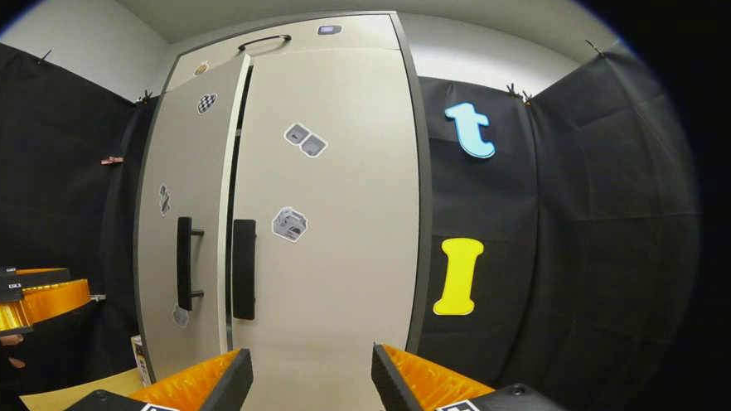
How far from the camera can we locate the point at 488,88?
99.4cm

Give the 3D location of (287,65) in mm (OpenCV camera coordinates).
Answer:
(-108, -258, 354)

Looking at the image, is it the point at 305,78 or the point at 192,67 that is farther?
the point at 192,67

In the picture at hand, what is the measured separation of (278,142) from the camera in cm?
33.0

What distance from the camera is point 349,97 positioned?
0.34 metres

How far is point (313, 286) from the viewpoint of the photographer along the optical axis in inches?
11.94

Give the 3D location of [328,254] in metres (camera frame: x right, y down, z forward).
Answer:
(-0.043, 0.067, 0.309)

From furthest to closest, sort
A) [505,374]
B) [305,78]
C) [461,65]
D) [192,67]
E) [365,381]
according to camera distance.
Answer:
[461,65], [505,374], [192,67], [305,78], [365,381]

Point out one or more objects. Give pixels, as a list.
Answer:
- small box (138, 349)

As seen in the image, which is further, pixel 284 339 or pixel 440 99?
pixel 440 99

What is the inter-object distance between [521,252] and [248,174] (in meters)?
0.97

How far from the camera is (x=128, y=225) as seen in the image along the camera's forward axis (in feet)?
2.58

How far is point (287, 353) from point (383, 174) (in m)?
0.29

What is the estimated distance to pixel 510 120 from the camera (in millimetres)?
961

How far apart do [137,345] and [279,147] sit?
0.68 meters

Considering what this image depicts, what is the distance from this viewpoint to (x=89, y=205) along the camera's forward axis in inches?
25.08

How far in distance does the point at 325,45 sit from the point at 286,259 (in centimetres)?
42.0

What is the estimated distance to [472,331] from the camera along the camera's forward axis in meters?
0.83
